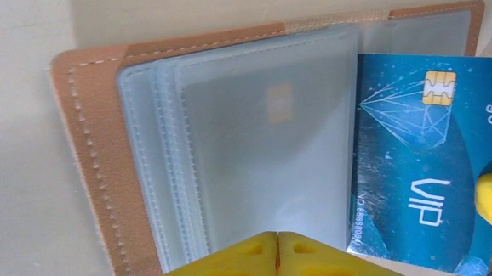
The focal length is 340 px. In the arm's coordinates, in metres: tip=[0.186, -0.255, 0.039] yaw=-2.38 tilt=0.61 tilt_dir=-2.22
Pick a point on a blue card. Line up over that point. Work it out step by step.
Blue card: at (434, 167)
Where the gripper would land: (252, 223)
Error right in the picture ≈ 0.053 m
Error up in the picture ≈ 0.014 m
Picture right, in the arm's axes = (cos(yaw), sin(yaw)) = (cos(-2.38), sin(-2.38)) = (-0.724, -0.690)
Picture up, in the arm's axes = (-sin(yaw), cos(yaw)) = (0.690, -0.724)
Move = error right · picture right + error up · picture up = 0.053 · (-0.724, -0.690) + 0.014 · (0.690, -0.724) = (-0.029, -0.047) m
New position = tip + move = (0.186, -0.255) + (-0.029, -0.047) = (0.157, -0.302) m
Distance to move = √((-0.029)² + (-0.047)²) = 0.055 m
Already lined up (within 0.02 m)? 0.055 ≥ 0.02, so no
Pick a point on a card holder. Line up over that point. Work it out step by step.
Card holder: at (85, 159)
Where the gripper would land: (252, 223)
Error right in the picture ≈ -0.040 m
Error up in the picture ≈ 0.032 m
Picture right, in the arm's axes = (cos(yaw), sin(yaw)) = (cos(-2.38), sin(-2.38)) = (-0.724, -0.690)
Picture up, in the arm's axes = (-sin(yaw), cos(yaw)) = (0.690, -0.724)
Move = error right · picture right + error up · picture up = -0.040 · (-0.724, -0.690) + 0.032 · (0.690, -0.724) = (0.051, 0.004) m
New position = tip + move = (0.186, -0.255) + (0.051, 0.004) = (0.237, -0.251) m
Distance to move = √(0.051² + 0.004²) = 0.051 m
Already lined up (within 0.02 m)? 0.051 ≥ 0.02, so no
